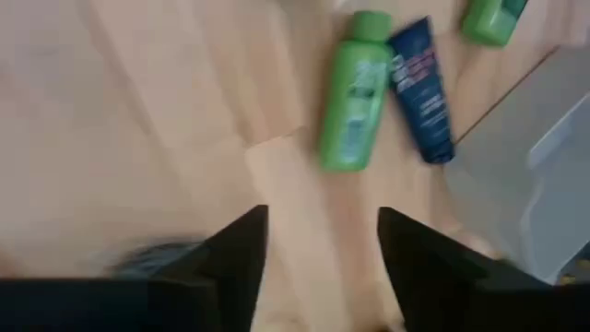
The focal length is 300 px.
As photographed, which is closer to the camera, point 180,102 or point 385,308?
point 180,102

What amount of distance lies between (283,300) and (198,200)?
12.7cm

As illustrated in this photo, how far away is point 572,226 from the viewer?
0.914 ft

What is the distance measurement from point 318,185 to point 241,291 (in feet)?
0.518

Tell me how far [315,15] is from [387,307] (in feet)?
1.007

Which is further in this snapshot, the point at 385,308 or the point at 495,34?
the point at 385,308

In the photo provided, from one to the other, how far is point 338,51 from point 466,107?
0.501 feet

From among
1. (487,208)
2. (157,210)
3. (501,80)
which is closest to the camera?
(157,210)

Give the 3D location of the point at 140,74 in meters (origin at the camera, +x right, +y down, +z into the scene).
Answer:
(-0.079, -0.047, 0.151)

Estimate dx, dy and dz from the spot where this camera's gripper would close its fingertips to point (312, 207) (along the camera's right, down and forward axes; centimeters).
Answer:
(0.3, 1.3, 12.3)

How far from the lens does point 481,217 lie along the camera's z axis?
0.818 ft

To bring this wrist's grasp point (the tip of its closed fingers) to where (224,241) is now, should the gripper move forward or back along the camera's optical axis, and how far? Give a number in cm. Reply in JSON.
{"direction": "back", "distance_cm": 3.5}

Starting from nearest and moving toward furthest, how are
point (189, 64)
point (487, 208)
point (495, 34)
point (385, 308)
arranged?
point (189, 64), point (495, 34), point (487, 208), point (385, 308)

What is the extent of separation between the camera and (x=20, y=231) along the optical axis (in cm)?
15.4

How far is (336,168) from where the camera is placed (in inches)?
7.66

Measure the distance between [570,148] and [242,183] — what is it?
1.138ft

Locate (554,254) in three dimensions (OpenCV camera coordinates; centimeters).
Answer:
(23.9, 8.0, 27.3)

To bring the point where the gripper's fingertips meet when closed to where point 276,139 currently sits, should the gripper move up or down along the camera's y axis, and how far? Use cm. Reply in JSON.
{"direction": "up", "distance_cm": 3.7}

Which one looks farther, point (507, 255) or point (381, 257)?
point (381, 257)

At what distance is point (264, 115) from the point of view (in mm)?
187

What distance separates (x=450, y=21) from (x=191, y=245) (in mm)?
245

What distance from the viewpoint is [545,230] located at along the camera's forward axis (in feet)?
0.935

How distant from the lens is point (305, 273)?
257mm

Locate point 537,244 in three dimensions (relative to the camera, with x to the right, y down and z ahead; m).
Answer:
(0.231, 0.073, 0.281)

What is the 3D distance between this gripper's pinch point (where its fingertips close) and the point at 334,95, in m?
0.097

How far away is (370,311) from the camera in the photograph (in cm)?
32.1

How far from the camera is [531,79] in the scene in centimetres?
26.7
